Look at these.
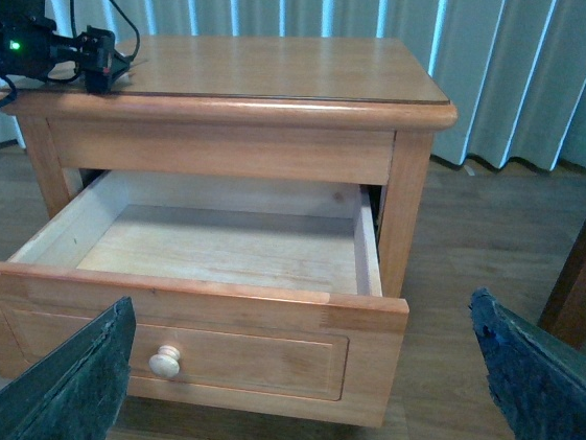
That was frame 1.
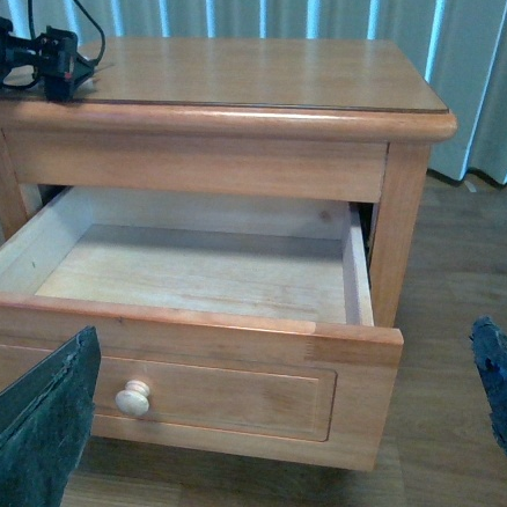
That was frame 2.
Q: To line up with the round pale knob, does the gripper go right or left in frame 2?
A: left
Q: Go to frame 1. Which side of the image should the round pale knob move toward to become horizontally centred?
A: right
